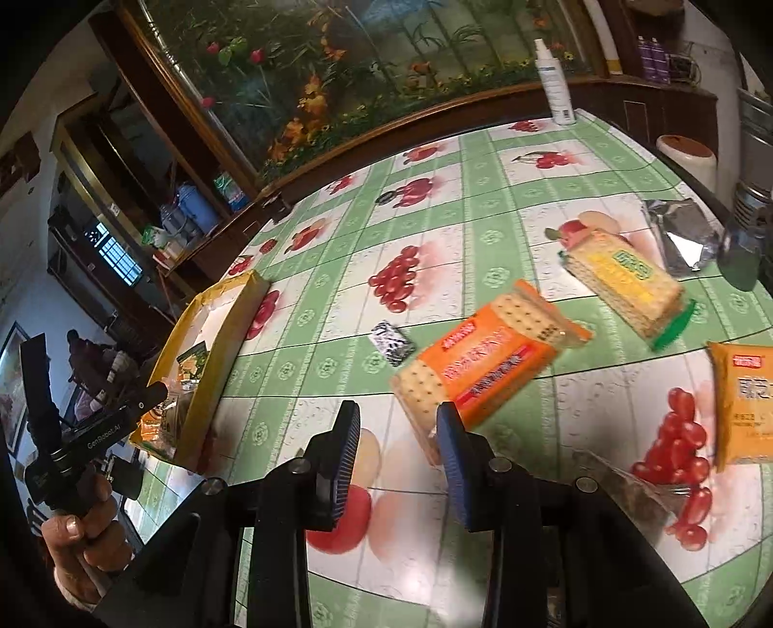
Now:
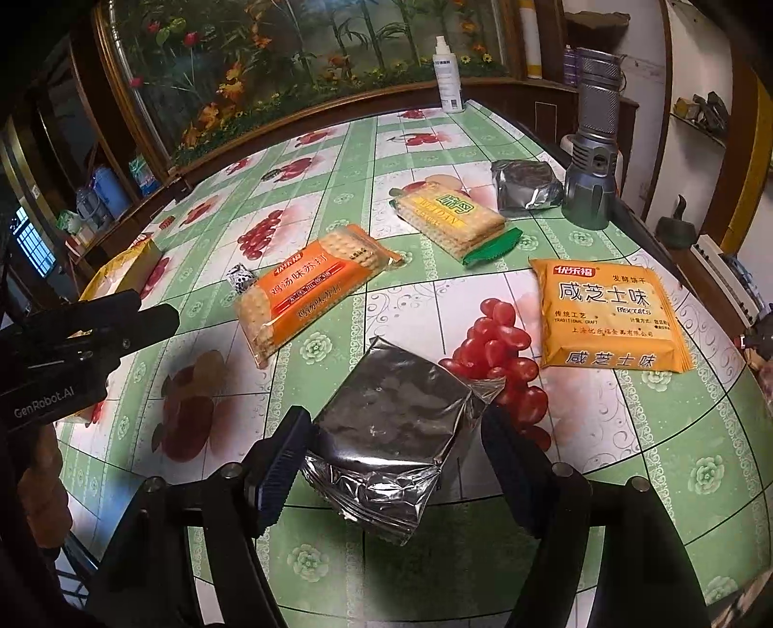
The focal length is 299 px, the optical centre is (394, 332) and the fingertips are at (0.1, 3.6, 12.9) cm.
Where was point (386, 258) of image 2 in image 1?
[574, 336]
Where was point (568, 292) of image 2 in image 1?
[744, 389]
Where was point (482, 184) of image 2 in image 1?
[639, 227]
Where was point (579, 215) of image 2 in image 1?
[735, 274]
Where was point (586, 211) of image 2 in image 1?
[743, 272]
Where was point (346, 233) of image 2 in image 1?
[521, 296]
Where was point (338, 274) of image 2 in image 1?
[530, 359]
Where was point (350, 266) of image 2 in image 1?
[542, 350]
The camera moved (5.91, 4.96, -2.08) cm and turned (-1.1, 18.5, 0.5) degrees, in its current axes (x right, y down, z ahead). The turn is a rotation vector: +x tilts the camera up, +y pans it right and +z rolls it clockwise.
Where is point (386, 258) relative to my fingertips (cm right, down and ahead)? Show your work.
Same point in image 1: (574, 336)
Lens distortion: too large to triangulate
Estimated depth ~ 20.4 cm
Right of the camera ~ -0.6 cm
Down from the camera ~ -5.2 cm
Offset = (right, down, depth) - fingertips = (-0.6, -5.2, 20.4) - (0.1, 3.6, 12.9) = (-0.7, -8.8, 7.5) cm
Between the fingers? no
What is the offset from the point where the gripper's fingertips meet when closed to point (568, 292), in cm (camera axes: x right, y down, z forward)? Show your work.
Same point in image 1: (744, 389)
Lens distortion: too large to triangulate
Estimated depth ~ 14.5 cm
Right of the camera ~ 9.7 cm
Down from the camera ~ -2.3 cm
Offset = (right, down, depth) - fingertips = (9.7, -2.3, 14.5) - (0.1, 3.6, 12.9) = (9.6, -5.9, 1.6) cm
Between the fingers? no
